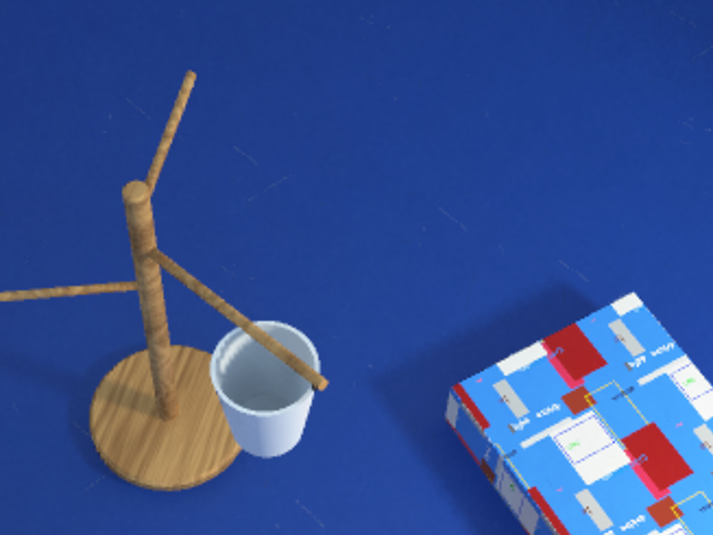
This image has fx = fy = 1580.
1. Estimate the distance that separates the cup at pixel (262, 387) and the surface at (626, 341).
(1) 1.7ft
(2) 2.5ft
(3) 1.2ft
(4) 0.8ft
(3) 1.2ft
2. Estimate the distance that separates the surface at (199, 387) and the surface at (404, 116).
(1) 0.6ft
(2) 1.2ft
(2) 1.2ft
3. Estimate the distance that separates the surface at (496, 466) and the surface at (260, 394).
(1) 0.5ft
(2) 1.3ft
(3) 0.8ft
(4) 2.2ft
(3) 0.8ft
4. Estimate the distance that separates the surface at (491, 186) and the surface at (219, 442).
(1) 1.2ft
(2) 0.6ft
(1) 1.2ft
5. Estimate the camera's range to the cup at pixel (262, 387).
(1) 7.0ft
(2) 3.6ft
(2) 3.6ft
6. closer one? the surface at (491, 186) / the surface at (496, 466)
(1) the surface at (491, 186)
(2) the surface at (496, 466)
(2) the surface at (496, 466)
